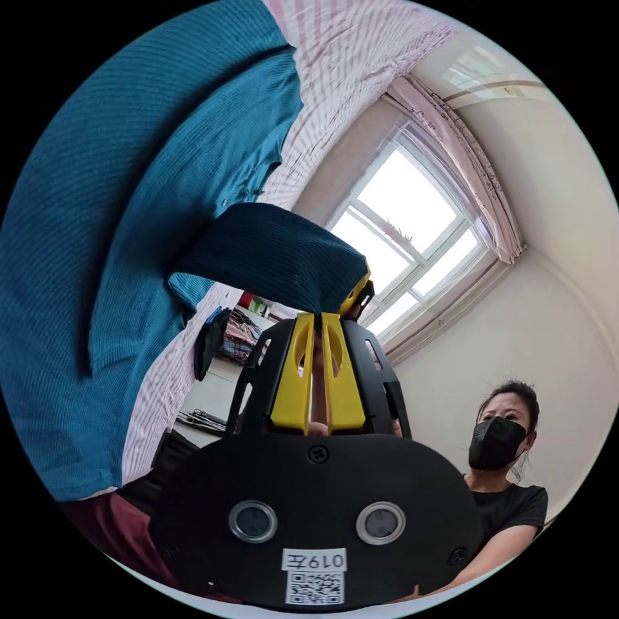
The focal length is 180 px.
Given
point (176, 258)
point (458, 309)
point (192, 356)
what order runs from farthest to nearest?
point (458, 309) → point (192, 356) → point (176, 258)

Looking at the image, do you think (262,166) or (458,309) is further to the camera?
(458,309)

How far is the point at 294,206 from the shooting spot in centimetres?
172.8

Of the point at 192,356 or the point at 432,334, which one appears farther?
the point at 432,334

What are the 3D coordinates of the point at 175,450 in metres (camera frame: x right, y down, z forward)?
(-0.948, 0.945, 0.802)

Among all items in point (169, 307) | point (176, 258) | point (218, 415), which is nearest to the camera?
point (176, 258)

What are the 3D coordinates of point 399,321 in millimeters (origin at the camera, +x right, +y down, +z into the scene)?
(1615, 152, 3152)

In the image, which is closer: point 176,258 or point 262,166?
point 176,258

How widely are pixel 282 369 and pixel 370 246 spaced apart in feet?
8.09

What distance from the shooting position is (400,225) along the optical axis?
6.402 ft

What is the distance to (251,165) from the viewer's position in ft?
0.93

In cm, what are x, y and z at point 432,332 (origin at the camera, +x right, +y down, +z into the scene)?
(214.6, 34.3, 282.7)

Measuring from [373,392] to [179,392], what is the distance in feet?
2.66

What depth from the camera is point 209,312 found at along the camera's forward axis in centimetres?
66.0

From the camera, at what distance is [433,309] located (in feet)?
8.93

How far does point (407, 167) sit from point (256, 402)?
237.0 cm

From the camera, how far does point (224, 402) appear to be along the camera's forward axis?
4.644ft

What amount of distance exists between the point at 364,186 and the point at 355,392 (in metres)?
2.12

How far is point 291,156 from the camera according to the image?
0.49 metres

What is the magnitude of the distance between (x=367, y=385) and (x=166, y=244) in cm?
27.2

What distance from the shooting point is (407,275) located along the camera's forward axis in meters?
2.49

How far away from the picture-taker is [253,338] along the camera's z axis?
1808 millimetres

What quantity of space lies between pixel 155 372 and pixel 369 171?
218.6cm
